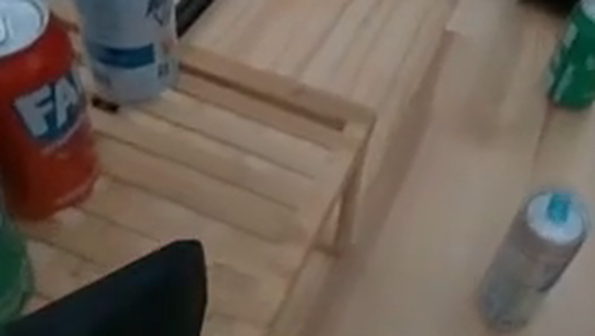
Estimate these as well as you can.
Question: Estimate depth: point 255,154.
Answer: about 46.6 cm

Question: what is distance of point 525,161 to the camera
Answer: about 69.5 cm

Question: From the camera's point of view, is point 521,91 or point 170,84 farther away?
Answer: point 521,91

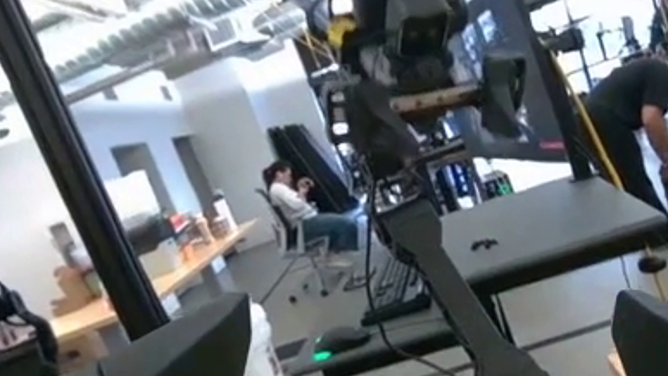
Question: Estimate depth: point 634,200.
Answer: about 106.5 cm

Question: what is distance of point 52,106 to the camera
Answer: about 68.1 cm

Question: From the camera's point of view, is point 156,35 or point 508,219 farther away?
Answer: point 156,35

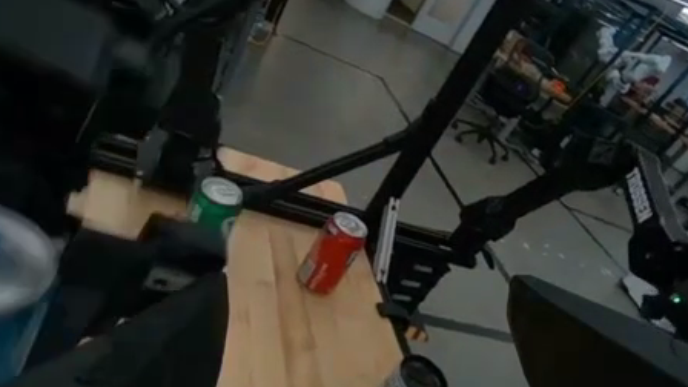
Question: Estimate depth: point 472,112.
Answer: about 581.6 cm

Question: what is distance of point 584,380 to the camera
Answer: about 8.2 cm

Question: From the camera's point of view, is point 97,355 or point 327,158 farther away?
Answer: point 327,158

